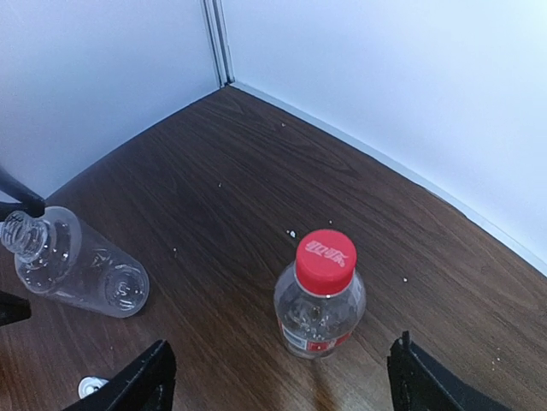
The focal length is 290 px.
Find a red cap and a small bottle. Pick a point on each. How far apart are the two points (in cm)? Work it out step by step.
Red cap: at (326, 253), depth ≈ 13.6 cm
Small bottle: at (320, 300), depth ≈ 15.0 cm
Offset across the image ≈ 2.9 cm
Depth offset = 15.0 − 13.6 = 1.4 cm
Distance = √(offset across the image² + depth offset²) = √(2.9² + 1.4²) = 3.2 cm
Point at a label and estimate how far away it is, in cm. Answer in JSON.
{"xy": [301, 342], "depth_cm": 18.0}
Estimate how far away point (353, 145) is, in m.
0.45
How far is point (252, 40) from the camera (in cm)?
49.5
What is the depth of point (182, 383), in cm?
23.3
